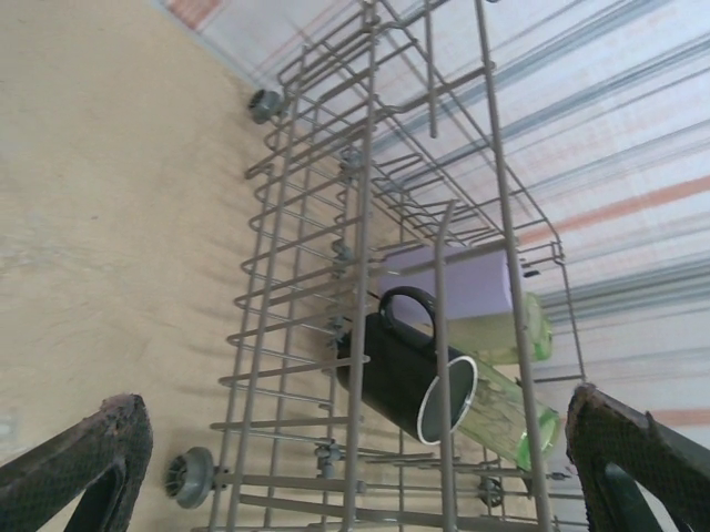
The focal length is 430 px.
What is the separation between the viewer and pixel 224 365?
33.8cm

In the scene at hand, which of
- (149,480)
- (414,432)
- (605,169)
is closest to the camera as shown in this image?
(149,480)

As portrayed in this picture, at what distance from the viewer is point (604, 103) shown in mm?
508

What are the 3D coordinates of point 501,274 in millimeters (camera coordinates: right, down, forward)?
(136, 10, 389)

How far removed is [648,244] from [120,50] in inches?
33.65

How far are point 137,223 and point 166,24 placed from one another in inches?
7.88

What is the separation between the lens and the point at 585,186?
644 mm

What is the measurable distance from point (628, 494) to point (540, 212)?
62.2cm

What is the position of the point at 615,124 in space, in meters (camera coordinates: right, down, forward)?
(0.332, -0.174, 0.536)

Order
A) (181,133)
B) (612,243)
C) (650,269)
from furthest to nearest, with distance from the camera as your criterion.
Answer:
(650,269) → (612,243) → (181,133)

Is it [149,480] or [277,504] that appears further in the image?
[149,480]

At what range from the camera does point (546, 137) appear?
0.559 metres

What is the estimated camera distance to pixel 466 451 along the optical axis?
1.934ft

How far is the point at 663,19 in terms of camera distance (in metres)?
0.418

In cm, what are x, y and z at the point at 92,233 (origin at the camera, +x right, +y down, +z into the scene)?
(-17.3, -2.0, 28.7)

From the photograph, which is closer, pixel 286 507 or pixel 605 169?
pixel 286 507

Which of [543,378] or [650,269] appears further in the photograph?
[543,378]

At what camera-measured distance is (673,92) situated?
0.490 m

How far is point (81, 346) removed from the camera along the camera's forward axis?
0.865 ft

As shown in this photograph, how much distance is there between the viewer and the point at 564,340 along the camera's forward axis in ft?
3.150

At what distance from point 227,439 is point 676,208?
746 mm

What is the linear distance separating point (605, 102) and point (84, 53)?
1.752 ft

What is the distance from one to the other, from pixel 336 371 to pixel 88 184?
0.254m
